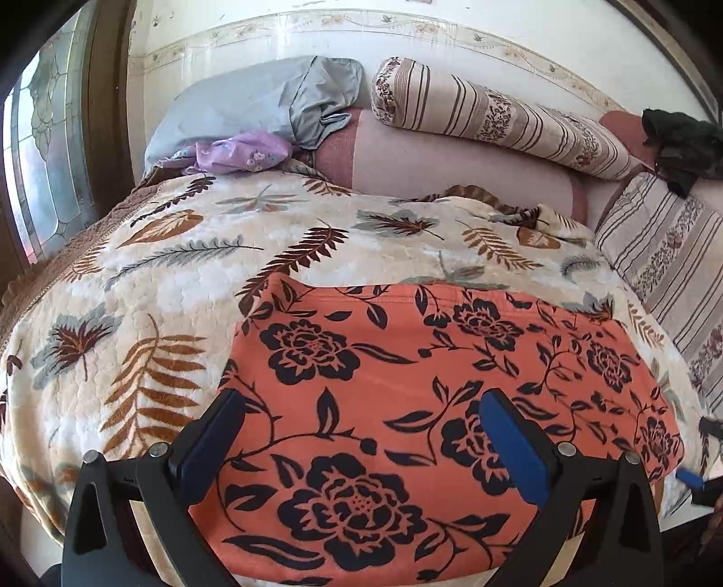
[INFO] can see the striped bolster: true
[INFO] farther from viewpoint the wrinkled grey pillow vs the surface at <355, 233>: the wrinkled grey pillow
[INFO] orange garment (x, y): <406, 406>
